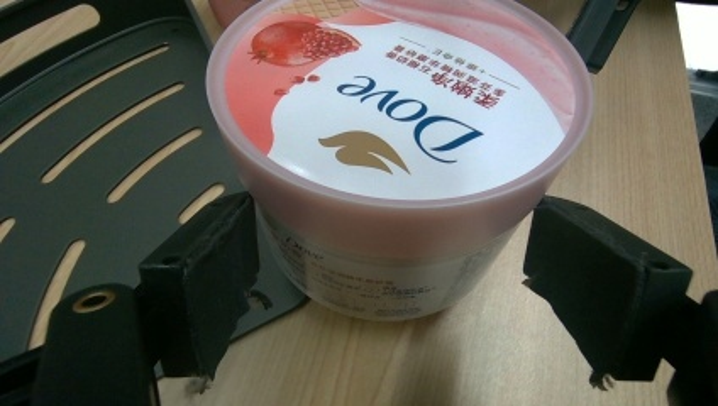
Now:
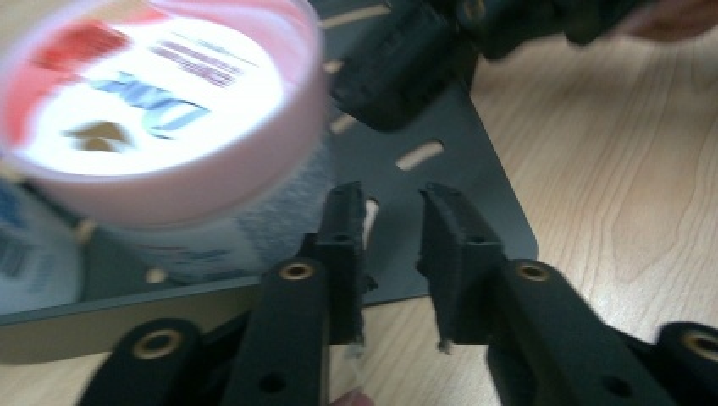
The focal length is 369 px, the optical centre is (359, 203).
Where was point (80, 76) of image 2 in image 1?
moved
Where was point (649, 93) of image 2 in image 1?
hidden
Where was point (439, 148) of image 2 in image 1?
[222, 188]
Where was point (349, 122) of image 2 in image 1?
[130, 184]
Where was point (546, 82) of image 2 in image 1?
hidden
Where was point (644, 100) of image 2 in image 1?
hidden
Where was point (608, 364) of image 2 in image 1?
on the gripper
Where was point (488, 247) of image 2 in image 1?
on the gripper
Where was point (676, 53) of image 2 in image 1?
hidden
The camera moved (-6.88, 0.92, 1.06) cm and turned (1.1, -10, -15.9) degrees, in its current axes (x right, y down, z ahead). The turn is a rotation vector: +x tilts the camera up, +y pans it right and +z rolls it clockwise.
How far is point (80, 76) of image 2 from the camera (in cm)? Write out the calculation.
Same point in image 1: it moved, so can't triangulate
Estimated depth ≈ 10.4 cm
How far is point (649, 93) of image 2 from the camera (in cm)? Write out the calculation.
Same point in image 1: hidden, so can't triangulate
Estimated depth ≈ 18.9 cm
